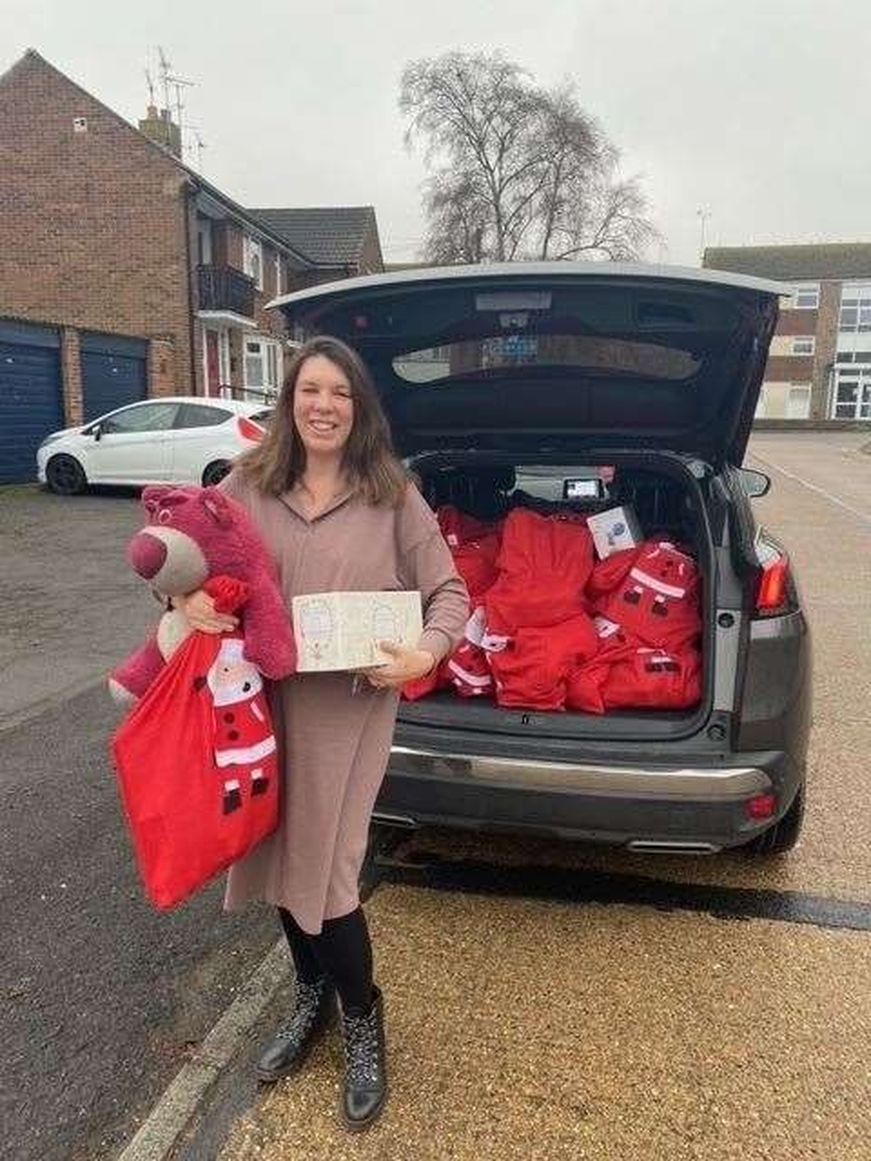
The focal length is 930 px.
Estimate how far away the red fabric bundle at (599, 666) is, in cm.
292.0
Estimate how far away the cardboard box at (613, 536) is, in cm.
339.8
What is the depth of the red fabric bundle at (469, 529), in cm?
368.8
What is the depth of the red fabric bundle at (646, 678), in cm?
286.3
